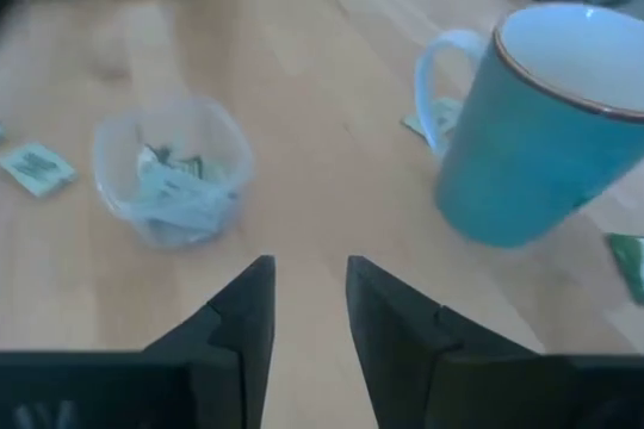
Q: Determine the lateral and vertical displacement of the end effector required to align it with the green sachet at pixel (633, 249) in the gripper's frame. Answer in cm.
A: It's 22.1 centimetres to the right and 5.3 centimetres down.
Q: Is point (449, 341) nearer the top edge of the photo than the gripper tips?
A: No.
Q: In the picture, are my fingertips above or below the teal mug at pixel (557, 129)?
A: The fingertips appear below the teal mug at pixel (557, 129) in the picture.
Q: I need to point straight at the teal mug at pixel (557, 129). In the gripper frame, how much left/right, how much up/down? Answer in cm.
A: Aligning the claw with the teal mug at pixel (557, 129) in the gripper frame takes 11.5 centimetres to the right and 3.1 centimetres up.
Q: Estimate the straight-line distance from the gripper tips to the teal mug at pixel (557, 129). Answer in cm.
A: The gap is 14.3 centimetres.
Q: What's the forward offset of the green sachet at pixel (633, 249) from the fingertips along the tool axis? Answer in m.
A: 0.129 metres ahead.
